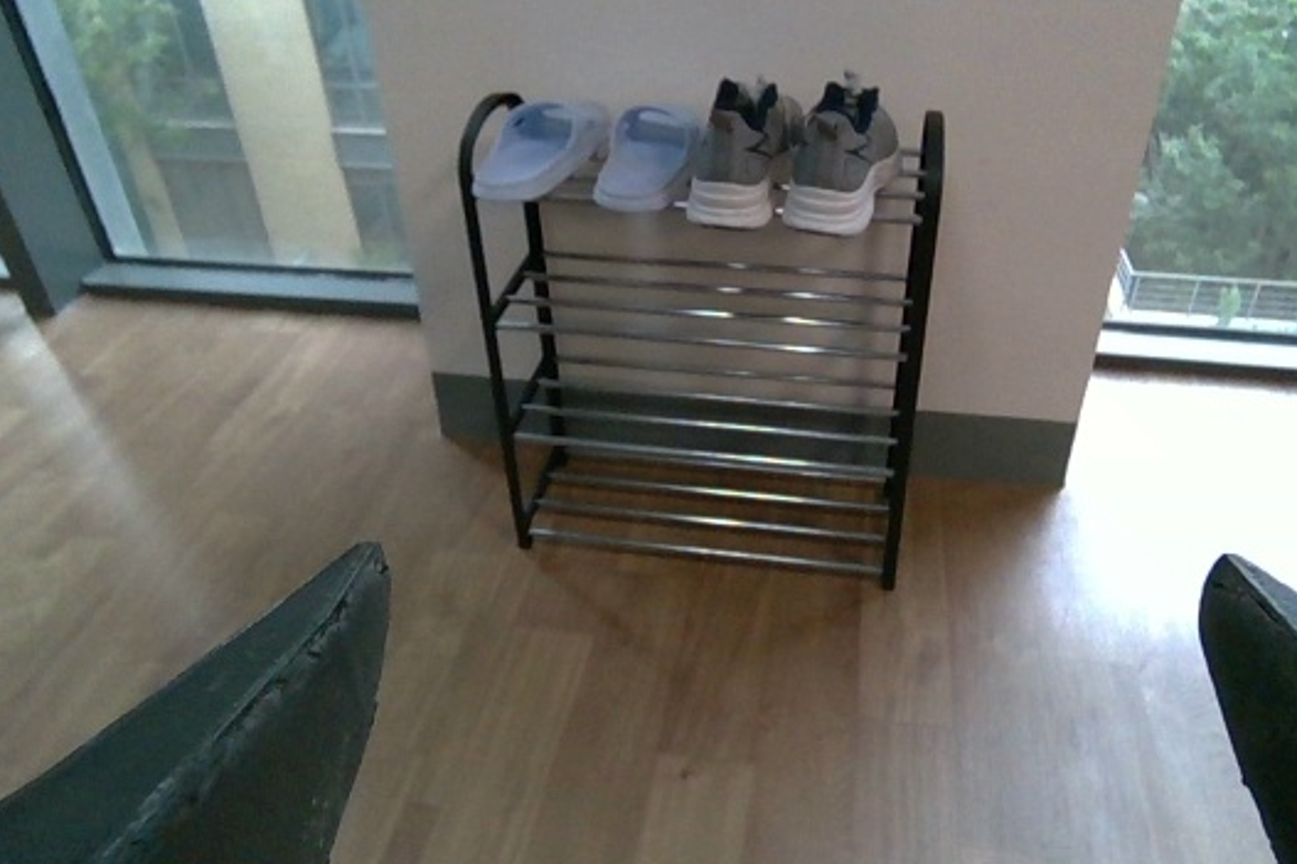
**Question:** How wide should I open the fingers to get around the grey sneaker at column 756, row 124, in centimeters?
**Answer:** About 8 cm.

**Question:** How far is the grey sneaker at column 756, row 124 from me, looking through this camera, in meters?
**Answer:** About 0.99 m.

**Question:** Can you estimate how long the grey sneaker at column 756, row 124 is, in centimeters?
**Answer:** About 15 cm.

